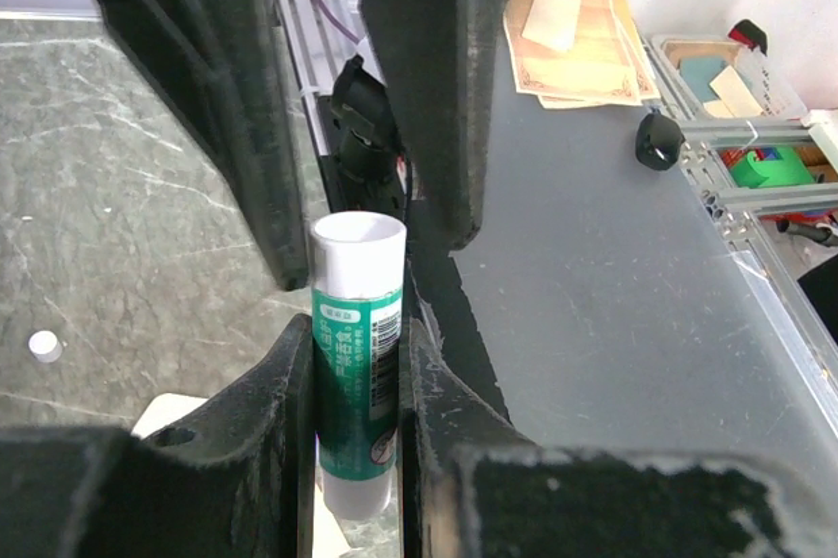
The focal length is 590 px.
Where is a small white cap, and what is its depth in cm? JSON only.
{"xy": [46, 349], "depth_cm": 45.7}
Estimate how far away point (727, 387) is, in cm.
63.7
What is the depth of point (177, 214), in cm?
56.5
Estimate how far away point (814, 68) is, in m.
1.77
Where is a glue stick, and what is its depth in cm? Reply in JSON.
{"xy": [356, 238], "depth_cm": 11.3}
